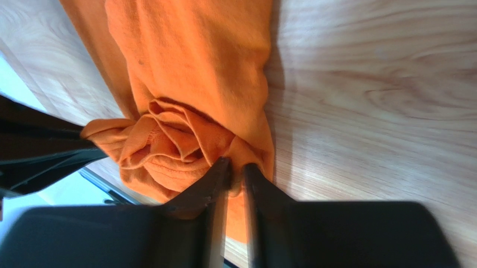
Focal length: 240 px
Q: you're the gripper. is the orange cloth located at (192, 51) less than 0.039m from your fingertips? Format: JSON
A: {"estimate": false}
